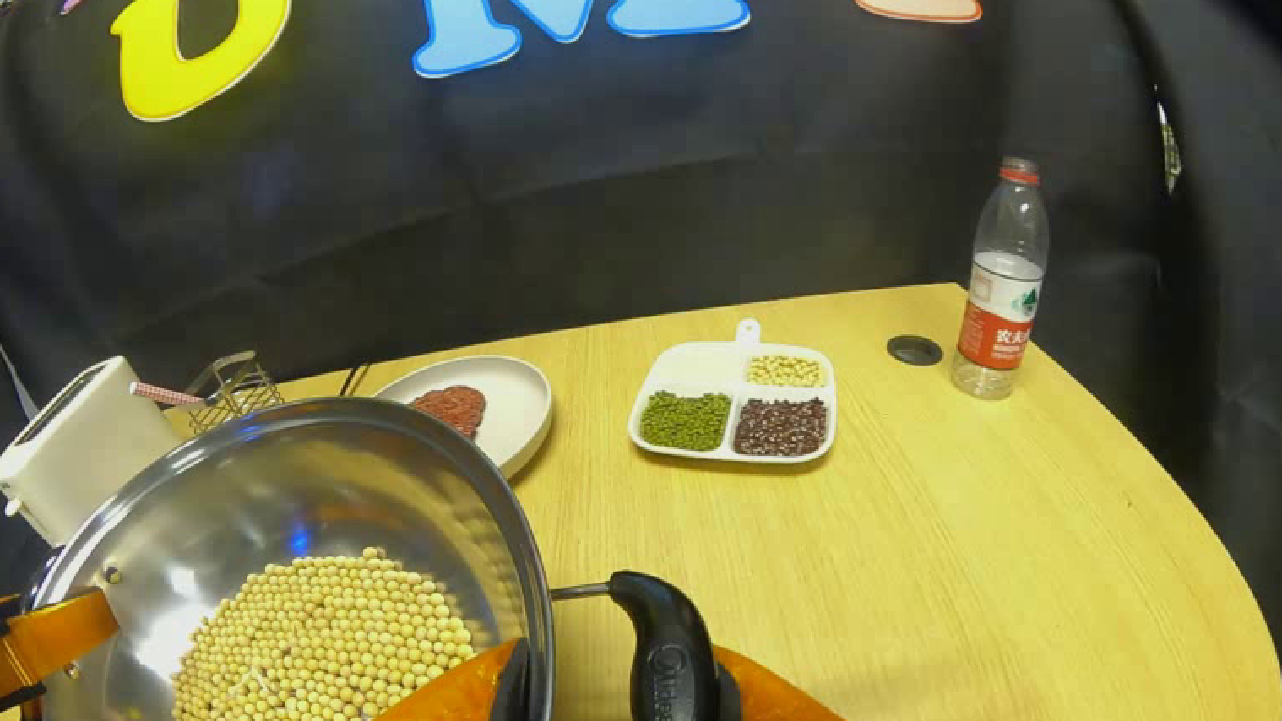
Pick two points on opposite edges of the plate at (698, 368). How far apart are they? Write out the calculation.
True size ~ 16.3 cm
Edge pixels: (646, 381), (836, 399)
Size in pixels = sqrt((836 - 646)**2 + (399 - 381)**2) = 191 px
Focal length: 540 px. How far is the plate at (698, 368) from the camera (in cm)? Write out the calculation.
Depth = focal length * true size / size in pixels = 540 * 16.3 / 191 = 46.1 cm
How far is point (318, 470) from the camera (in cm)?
23.4
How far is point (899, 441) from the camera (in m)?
0.377
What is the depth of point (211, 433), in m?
0.226
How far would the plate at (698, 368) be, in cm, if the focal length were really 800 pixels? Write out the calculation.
Depth = focal length * true size / size in pixels = 800 * 16.3 / 191 = 68.3 cm
